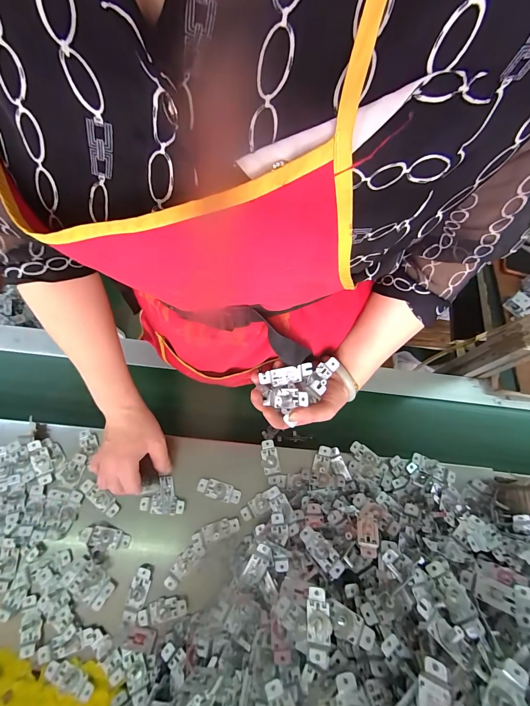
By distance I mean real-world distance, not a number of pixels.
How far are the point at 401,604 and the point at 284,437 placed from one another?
9.98 inches

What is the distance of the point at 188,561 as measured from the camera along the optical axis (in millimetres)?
429

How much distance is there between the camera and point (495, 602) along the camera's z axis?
0.345 meters

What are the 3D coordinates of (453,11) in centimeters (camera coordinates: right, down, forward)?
(6.3, -11.4, 10.6)

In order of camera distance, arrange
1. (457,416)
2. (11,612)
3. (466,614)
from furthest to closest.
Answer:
1. (457,416)
2. (11,612)
3. (466,614)

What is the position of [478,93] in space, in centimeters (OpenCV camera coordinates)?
(8.5, -10.3, 12.6)

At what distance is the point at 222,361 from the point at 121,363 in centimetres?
14.0

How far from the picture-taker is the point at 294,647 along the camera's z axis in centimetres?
33.5

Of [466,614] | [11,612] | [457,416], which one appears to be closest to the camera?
[466,614]

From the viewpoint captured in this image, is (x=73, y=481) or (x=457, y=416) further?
(x=457, y=416)

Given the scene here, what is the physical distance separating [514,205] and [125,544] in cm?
57.2

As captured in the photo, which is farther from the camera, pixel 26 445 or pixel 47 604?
pixel 26 445

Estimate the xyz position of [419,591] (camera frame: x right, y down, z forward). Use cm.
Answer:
(16.6, 25.5, 32.9)

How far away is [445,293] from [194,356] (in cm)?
29.4

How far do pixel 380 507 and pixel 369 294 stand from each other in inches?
11.63

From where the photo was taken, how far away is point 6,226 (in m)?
0.264

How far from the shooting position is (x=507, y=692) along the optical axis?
10.56 inches

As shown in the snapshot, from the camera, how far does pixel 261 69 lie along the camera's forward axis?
0.115 metres

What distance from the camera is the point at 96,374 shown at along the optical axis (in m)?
0.391

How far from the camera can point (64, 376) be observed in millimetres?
713

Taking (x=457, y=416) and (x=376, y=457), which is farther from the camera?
(x=457, y=416)

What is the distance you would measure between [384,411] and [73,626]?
0.931 metres

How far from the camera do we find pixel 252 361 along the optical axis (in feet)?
1.257
